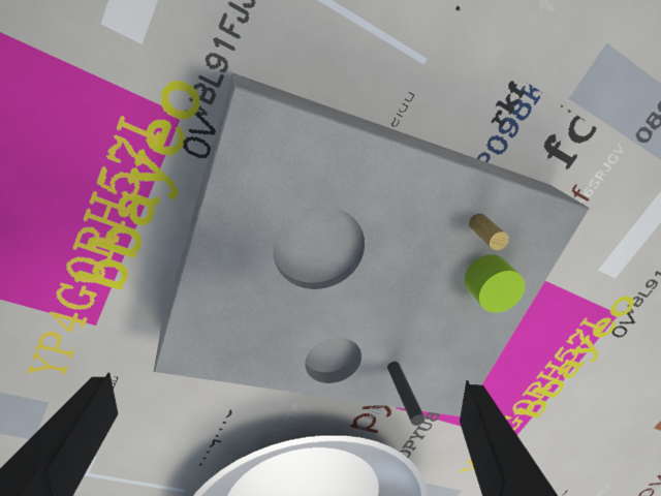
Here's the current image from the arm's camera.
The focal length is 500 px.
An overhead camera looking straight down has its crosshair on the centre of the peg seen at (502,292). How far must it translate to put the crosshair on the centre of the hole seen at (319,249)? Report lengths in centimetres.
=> 7.2 cm
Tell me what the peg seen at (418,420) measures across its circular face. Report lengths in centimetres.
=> 0.6 cm
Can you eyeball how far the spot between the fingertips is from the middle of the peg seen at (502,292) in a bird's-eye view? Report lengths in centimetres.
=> 9.0 cm
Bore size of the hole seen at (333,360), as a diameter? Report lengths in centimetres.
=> 2.4 cm
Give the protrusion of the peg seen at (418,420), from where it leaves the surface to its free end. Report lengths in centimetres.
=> 3.1 cm
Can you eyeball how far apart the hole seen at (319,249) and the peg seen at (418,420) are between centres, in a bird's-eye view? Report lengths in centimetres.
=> 6.9 cm
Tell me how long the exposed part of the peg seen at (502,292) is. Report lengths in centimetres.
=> 1.3 cm
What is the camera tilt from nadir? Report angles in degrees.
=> 30 deg
